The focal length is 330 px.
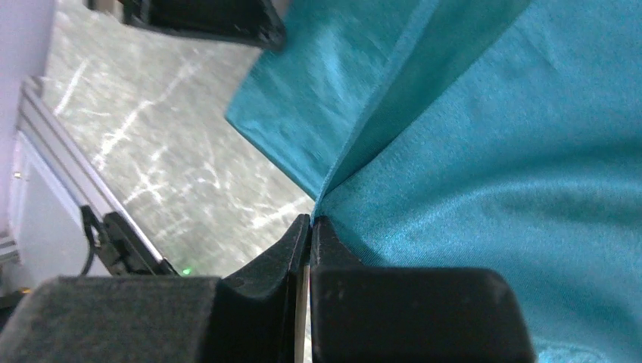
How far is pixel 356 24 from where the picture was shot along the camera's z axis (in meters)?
0.18

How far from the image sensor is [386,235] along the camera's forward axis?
0.20m

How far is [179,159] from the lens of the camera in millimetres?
285

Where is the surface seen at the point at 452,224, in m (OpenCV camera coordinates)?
(0.069, 0.024, 0.180)

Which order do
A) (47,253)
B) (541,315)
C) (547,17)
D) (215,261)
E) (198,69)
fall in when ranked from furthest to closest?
1. (47,253)
2. (215,261)
3. (198,69)
4. (541,315)
5. (547,17)

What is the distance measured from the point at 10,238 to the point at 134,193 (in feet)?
1.20

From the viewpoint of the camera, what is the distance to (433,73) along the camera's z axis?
6.71 inches

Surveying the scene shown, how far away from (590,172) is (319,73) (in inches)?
5.90

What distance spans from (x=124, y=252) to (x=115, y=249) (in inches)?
0.40

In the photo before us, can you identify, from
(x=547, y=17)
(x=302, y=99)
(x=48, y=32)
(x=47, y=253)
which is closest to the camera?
(x=547, y=17)

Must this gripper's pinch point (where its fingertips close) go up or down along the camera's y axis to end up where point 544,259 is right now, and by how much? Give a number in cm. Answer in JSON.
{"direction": "down", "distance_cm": 2.1}

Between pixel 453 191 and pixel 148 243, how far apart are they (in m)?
0.30

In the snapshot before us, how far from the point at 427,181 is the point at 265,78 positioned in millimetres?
122

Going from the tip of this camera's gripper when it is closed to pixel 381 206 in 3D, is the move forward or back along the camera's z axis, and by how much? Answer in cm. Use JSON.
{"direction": "forward", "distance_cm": 4.8}

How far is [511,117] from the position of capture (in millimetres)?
159

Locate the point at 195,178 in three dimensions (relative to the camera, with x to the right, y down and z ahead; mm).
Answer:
(-112, -2, 280)

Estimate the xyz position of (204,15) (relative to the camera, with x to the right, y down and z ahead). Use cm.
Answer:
(-6.2, -8.3, 16.4)

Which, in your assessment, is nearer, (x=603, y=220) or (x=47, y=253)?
(x=603, y=220)

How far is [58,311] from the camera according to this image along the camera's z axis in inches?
1.25

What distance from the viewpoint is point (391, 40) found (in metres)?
0.18

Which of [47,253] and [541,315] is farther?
[47,253]

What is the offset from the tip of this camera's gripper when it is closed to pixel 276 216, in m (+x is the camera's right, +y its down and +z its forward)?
(-0.032, 0.009, 0.097)

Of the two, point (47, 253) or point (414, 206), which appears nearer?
point (414, 206)

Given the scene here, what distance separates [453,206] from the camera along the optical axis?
0.18 m

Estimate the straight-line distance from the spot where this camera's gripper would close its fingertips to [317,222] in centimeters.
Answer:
2.0

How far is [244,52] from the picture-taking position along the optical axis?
8.97 inches

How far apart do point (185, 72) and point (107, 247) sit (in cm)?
21.9
